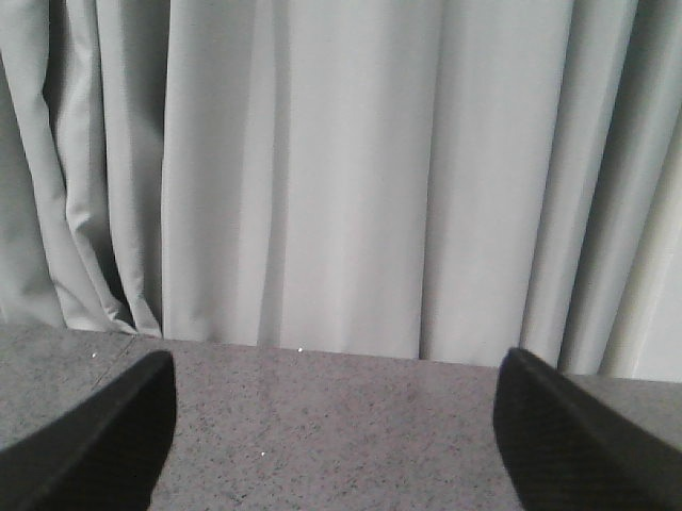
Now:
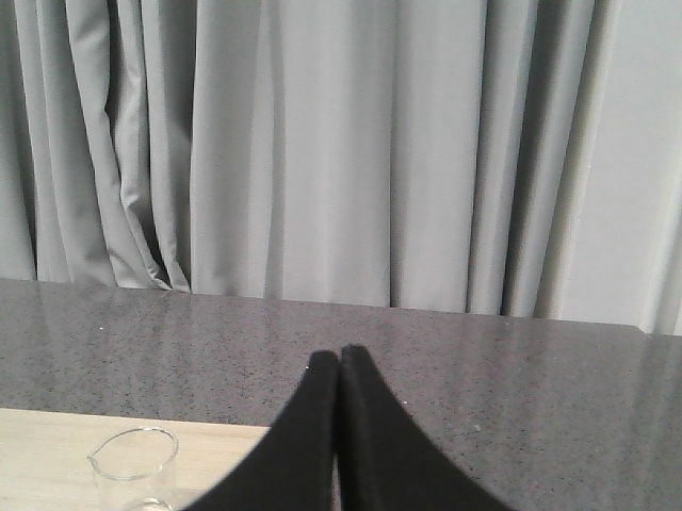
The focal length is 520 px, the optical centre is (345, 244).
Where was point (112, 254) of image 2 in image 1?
[58, 286]
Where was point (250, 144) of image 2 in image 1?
[244, 146]
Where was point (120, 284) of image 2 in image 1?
[70, 325]
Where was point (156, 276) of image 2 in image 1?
[116, 316]
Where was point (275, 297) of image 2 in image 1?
[272, 345]
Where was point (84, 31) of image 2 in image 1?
out of view
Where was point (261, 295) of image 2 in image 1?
[254, 342]
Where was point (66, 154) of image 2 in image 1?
out of view
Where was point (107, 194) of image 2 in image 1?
[48, 211]
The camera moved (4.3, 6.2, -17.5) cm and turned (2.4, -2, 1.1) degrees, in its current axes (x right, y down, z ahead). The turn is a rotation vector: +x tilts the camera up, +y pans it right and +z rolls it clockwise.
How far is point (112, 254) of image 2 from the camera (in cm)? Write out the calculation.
Match in image 1: (58, 286)
Lens distortion: small
Without the rotation = (58, 286) rotated by (-2.4, 2, -1.1) degrees = (81, 312)
Parallax in y = 312 − 254 = 58 px
Pixels from centre = 312 − 244 = 68 px
Depth = (focal length × move down − pixels from centre × move ahead) / parallax = (520 × 6.2 − 68 × (-17.5)) / 58 = (3224 − (-1190)) / 58 = 4414 / 58 = 76.1 cm
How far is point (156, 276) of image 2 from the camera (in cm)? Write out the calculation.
Match in image 1: (116, 316)
Lens distortion: small
Without the rotation = (116, 316) rotated by (-2.4, 2, -1.1) degrees = (137, 341)
Parallax in y = 341 − 276 = 65 px
Pixels from centre = 341 − 244 = 97 px
Depth = (focal length × move down − pixels from centre × move ahead) / parallax = (520 × 6.2 − 97 × (-17.5)) / 65 = (3224 − (-1697.5)) / 65 = 4921.5 / 65 = 75.7 cm
